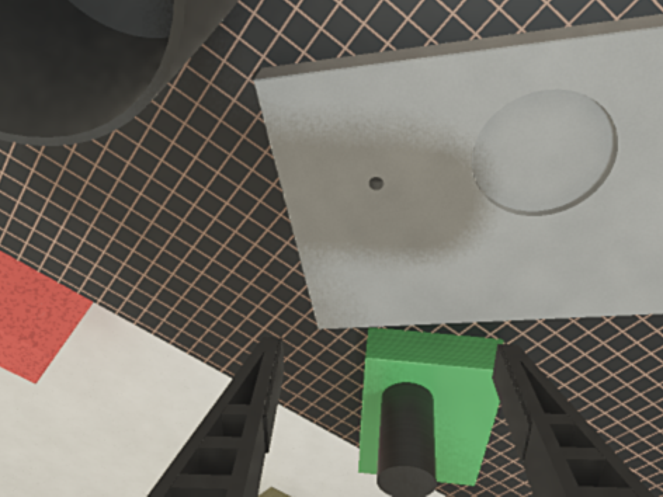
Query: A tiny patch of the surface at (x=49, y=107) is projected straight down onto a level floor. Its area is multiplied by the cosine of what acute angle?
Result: 88 degrees
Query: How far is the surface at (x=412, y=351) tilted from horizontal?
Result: 90 degrees
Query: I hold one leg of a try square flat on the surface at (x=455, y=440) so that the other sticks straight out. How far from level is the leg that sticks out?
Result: 90 degrees
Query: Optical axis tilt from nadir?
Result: 37 degrees
